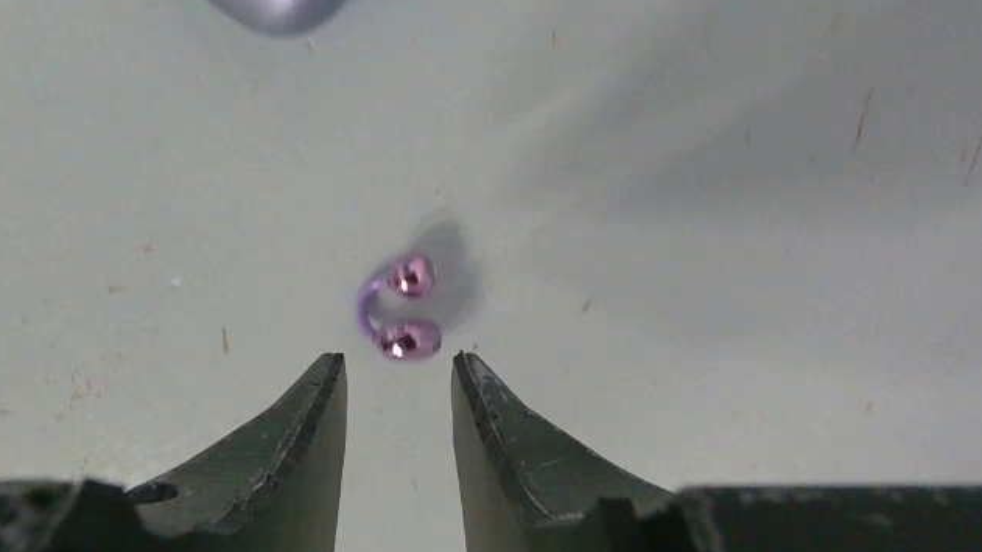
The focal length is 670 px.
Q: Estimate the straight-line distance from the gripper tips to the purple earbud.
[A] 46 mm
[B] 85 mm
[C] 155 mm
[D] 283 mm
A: A
